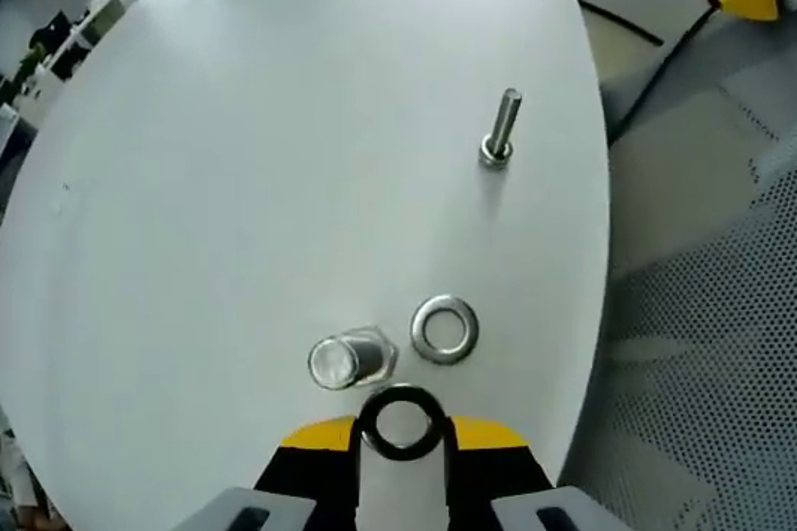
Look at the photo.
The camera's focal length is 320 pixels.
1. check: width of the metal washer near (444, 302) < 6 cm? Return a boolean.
True
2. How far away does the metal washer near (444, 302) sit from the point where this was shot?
17.4 cm
